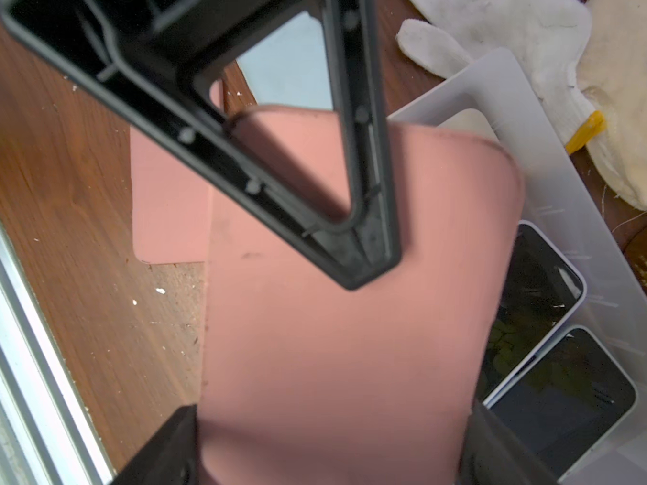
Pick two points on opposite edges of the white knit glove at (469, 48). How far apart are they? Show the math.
Actual size ≈ 14.4 cm
Opposite edges: (401, 48), (584, 48)
Size in pixels = 584 − 401 = 183 px
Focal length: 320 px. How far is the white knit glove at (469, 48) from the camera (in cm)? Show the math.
Distance = focal length × actual size / size in pixels = 320 × 14.4 / 183 = 25.2 cm
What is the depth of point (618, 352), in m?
0.247
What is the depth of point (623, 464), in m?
0.236
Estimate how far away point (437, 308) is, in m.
0.085
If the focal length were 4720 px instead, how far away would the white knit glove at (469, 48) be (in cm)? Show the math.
Distance = focal length × actual size / size in pixels = 4720 × 14.4 / 183 = 371.4 cm
